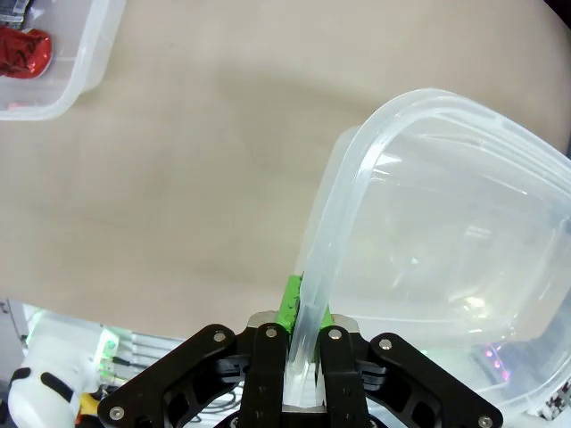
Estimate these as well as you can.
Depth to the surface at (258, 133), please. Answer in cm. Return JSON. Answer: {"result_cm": 30.4}
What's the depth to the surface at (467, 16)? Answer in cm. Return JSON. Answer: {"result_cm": 28.3}
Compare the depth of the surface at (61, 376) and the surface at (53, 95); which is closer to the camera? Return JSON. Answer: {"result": "surface at (53, 95)"}
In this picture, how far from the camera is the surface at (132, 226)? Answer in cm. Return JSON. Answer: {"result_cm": 31.8}
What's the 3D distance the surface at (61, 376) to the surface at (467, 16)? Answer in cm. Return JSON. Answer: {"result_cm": 72.8}
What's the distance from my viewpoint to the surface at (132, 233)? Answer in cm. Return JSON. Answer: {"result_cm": 32.1}
